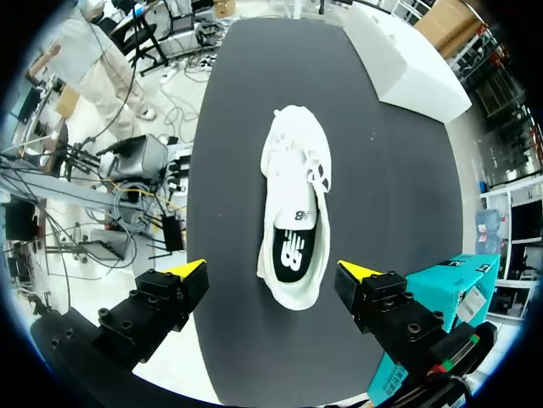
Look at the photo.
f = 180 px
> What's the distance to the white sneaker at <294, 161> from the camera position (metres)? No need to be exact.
0.21 metres.
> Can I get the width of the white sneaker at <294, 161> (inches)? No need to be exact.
3 inches.
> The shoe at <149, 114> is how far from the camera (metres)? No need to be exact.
1.09 metres.
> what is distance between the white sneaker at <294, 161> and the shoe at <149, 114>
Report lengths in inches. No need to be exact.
59 inches.
